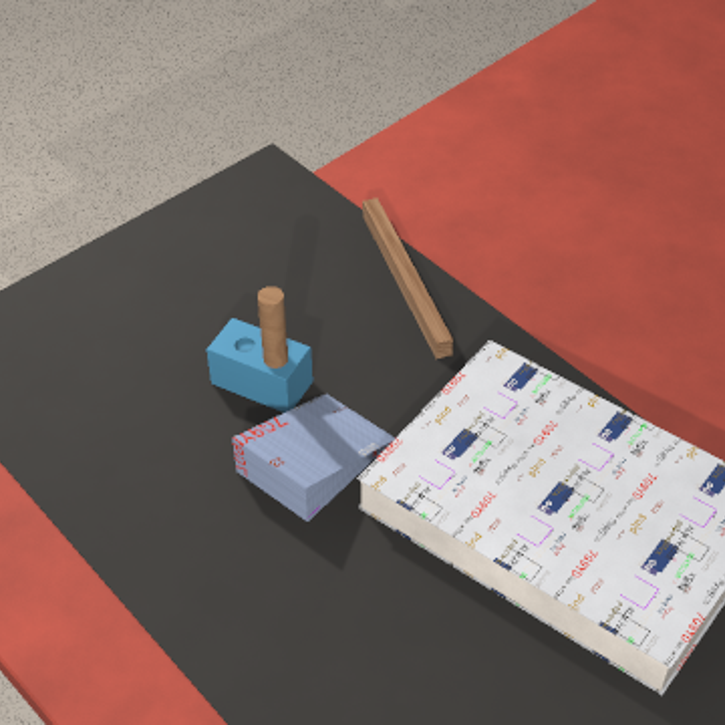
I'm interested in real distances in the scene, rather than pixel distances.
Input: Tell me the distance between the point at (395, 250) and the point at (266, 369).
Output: 181 mm.
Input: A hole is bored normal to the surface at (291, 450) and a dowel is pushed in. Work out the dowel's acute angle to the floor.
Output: 68 degrees.
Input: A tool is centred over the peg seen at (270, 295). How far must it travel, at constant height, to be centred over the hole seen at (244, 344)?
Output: 28 mm.
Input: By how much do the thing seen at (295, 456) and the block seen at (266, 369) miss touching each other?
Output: 7 mm.
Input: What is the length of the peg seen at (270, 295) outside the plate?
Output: 66 mm.
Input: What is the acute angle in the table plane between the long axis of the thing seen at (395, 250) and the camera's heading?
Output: 18 degrees.
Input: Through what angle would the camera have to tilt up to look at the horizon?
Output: 48 degrees.
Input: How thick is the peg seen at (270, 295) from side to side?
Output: 19 mm.
